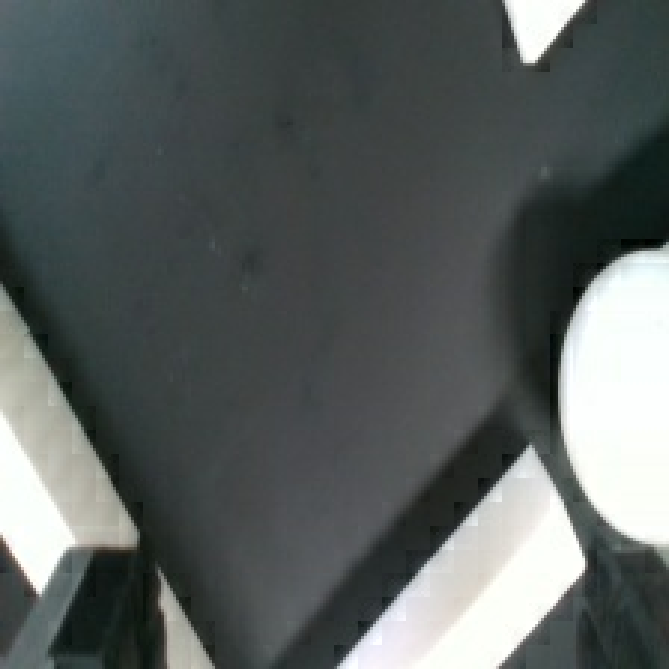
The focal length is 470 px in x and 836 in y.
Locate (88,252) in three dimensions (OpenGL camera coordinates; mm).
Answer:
(-99, 17, -187)

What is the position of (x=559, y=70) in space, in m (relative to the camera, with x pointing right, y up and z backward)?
(0.085, 0.056, -0.183)

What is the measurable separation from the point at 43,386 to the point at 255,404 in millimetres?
82

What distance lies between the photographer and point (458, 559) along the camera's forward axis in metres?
0.203

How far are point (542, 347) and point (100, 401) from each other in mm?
187

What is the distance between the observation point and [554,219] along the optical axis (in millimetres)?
193

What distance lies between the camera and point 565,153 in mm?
189

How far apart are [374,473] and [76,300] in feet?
0.426

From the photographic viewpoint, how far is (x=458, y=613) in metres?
0.188

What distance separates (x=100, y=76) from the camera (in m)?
0.177

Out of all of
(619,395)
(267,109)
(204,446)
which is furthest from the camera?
(204,446)

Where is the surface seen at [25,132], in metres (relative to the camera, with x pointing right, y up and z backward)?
(-0.119, 0.042, -0.179)

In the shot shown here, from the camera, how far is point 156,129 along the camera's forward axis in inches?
7.11

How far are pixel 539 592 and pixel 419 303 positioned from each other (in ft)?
0.258

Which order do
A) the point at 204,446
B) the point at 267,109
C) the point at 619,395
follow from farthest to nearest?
the point at 204,446 → the point at 267,109 → the point at 619,395

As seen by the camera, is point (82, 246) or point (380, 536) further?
point (380, 536)

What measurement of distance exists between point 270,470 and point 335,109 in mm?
91

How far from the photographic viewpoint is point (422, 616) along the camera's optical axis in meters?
0.200

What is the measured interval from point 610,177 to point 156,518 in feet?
0.679

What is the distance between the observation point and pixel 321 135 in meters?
0.184

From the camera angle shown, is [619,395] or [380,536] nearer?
[619,395]

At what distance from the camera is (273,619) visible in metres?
0.219

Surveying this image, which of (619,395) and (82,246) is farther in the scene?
(82,246)
